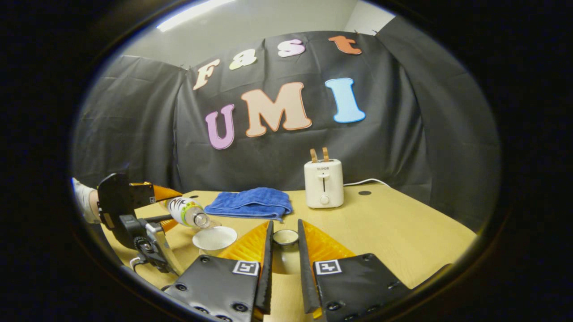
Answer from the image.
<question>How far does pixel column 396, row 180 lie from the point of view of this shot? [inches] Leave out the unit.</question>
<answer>23</answer>
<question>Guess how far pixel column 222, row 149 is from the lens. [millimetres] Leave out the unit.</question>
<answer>912</answer>
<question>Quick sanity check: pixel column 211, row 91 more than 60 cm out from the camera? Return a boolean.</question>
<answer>True</answer>
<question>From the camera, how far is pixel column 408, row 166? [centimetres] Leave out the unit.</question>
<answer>55</answer>
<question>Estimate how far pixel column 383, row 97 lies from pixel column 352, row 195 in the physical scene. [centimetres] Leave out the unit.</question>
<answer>58</answer>
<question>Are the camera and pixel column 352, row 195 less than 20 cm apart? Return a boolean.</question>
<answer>False</answer>
